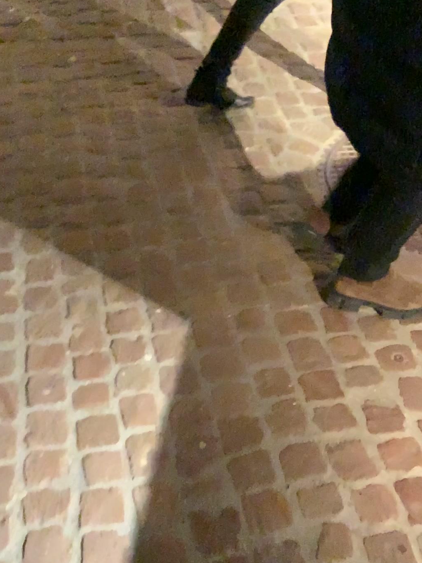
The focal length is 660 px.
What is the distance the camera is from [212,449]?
57.9 inches

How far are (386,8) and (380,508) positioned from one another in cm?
96

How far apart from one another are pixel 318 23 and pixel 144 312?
1.86 metres

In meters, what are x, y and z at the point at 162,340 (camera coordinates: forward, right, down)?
(1.68, -0.12, 0.15)

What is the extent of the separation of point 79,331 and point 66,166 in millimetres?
698

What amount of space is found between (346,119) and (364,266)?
46 cm

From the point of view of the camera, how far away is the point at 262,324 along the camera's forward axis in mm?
1727

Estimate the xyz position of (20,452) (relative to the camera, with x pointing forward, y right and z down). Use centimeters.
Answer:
(144, -42, 37)

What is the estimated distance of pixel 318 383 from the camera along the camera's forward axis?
1.61 meters

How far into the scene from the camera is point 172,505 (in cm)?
138

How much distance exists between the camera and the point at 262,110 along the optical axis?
243 cm

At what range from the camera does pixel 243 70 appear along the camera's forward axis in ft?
8.56

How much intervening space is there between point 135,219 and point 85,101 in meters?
0.69

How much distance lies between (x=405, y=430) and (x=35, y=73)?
1.91 metres

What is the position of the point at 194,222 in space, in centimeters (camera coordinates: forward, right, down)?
(200, -5, -18)

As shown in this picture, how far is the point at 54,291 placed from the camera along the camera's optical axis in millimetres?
1779

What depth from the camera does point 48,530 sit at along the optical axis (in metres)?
1.32

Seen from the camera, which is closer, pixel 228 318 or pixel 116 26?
pixel 228 318

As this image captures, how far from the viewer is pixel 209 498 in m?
1.39
